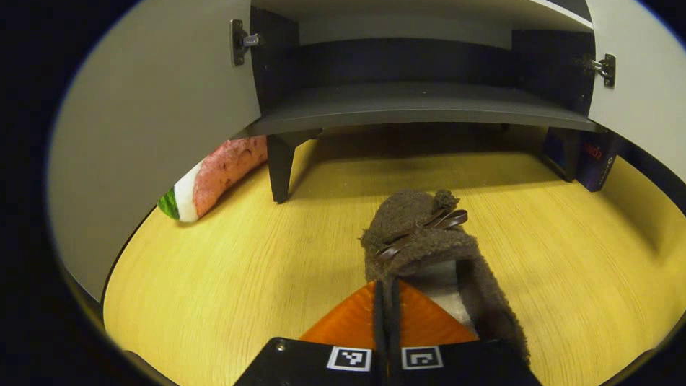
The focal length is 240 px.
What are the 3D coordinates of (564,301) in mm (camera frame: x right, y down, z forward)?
(194, 119, 112)

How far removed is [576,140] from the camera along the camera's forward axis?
7.47 inches

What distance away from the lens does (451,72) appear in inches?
14.17

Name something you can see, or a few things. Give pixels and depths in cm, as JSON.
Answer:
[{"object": "table", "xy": [229, 273], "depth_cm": 21.6}]

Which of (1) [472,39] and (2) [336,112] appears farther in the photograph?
(1) [472,39]

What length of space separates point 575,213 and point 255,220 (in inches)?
16.81

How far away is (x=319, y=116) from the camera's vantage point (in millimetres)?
202

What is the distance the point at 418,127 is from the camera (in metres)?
0.445

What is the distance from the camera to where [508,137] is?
0.372 meters

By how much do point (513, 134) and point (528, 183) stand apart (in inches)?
8.06

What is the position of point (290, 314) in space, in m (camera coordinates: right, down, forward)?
(-0.051, 0.118, 0.171)

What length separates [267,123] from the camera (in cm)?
20.9

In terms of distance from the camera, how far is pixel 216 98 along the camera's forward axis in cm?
14.8

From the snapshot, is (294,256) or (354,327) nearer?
(354,327)

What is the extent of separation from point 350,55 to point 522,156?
1.253 ft

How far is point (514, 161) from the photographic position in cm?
30.2

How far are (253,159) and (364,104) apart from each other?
23.2cm

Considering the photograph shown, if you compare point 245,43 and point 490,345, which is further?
point 245,43
